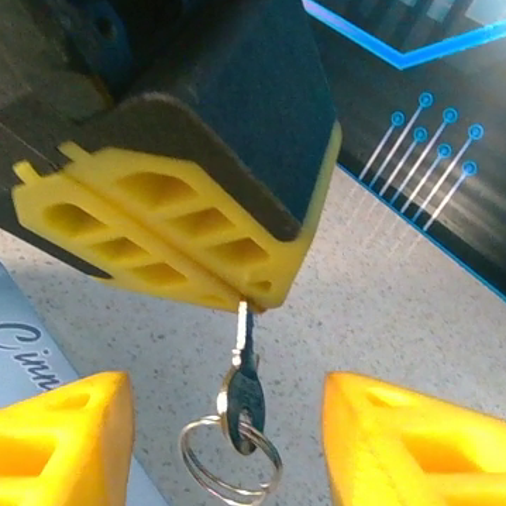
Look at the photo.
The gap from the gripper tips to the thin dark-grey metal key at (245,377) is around 0.7 in.
